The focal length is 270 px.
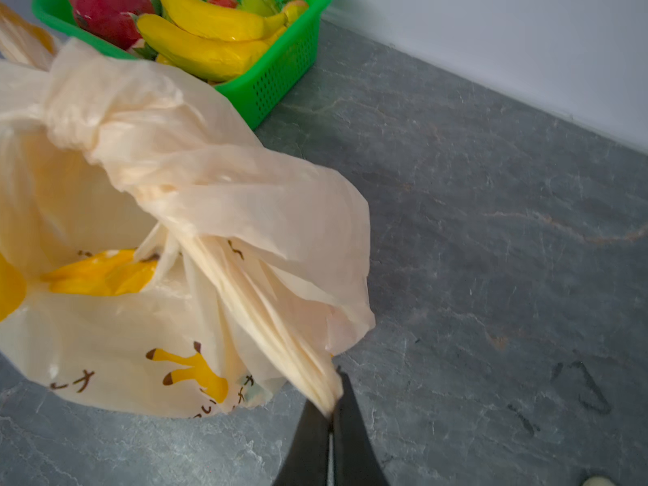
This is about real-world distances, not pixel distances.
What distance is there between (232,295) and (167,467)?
26.6 centimetres

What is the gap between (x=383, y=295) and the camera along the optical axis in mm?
288

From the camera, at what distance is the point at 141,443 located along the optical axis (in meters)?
0.26

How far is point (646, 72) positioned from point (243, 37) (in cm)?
46.8

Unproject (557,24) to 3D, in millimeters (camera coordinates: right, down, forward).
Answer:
(284, -248, 317)

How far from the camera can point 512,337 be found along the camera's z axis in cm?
26.5

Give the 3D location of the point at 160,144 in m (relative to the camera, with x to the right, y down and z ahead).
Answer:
(-0.049, -0.028, 0.081)

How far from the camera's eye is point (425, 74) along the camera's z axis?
403mm

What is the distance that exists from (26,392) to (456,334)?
426 mm

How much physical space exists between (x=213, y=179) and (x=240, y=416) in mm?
245

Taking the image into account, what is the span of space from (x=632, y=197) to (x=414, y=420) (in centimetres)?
35.0

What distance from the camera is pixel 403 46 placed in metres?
0.45

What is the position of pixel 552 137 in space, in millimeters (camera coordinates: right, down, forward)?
(300, -130, 348)

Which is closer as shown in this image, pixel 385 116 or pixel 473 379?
pixel 473 379

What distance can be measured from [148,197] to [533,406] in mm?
325

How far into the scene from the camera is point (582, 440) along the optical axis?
0.765 feet

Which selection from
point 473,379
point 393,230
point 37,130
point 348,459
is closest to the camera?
point 348,459

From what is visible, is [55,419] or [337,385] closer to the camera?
[337,385]

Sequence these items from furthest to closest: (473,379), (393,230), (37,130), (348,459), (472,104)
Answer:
(472,104), (393,230), (473,379), (37,130), (348,459)

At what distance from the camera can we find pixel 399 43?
44.6 cm

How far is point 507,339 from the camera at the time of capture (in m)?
0.27

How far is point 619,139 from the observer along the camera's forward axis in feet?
1.12
